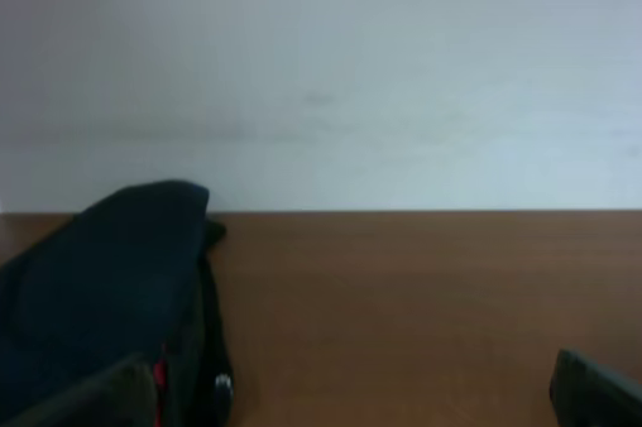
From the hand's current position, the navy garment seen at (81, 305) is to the left.
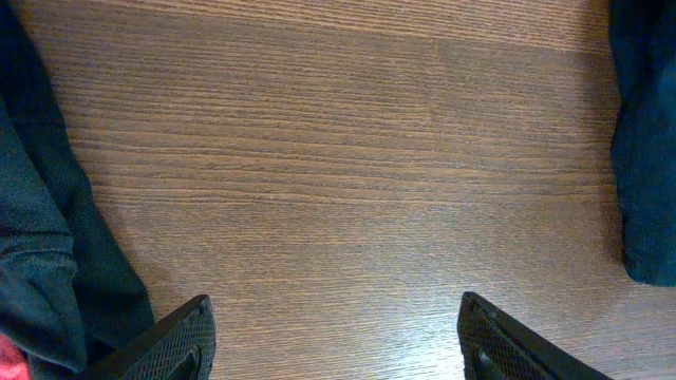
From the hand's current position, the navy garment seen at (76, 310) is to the left.
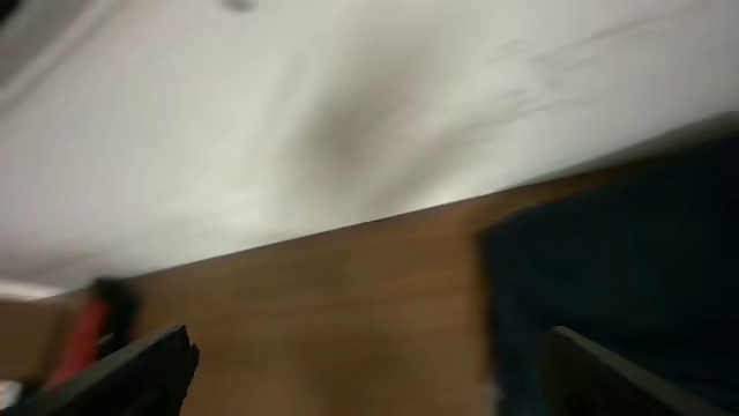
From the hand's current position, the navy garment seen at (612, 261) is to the right.
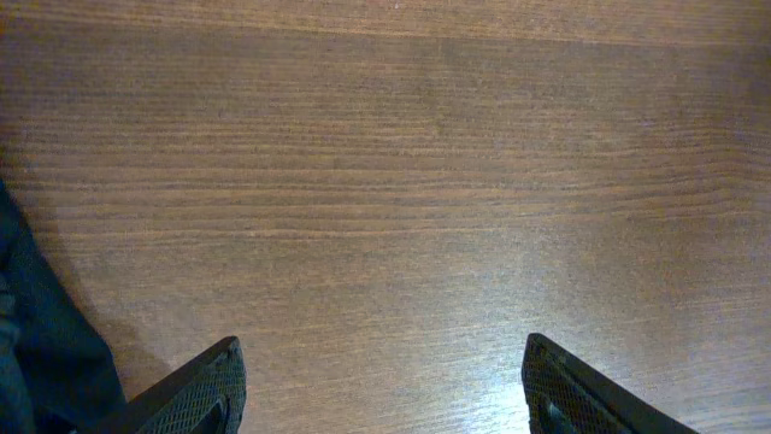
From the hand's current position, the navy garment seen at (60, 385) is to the left.
